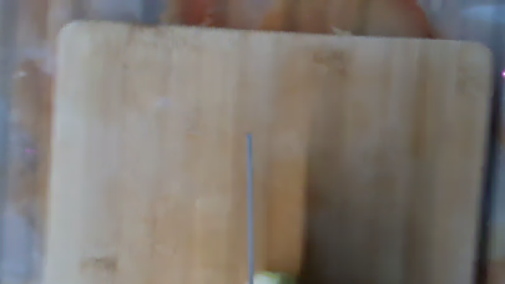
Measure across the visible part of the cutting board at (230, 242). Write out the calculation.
Real span ≈ 23.3 cm
Endpoints: (48, 233), (472, 256)
Apparent span = √((472 - 48)² + (256 - 233)²) = 425 px
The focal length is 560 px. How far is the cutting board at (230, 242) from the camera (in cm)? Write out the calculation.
Depth = focal length · real span / apparent span = 560 · 23.3 / 425 = 30.7 cm
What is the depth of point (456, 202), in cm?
31.1
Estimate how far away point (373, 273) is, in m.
0.312
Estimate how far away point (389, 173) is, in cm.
31.0
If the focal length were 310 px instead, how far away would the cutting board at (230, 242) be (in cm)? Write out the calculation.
Depth = focal length · real span / apparent span = 310 · 23.3 / 425 = 17.0 cm
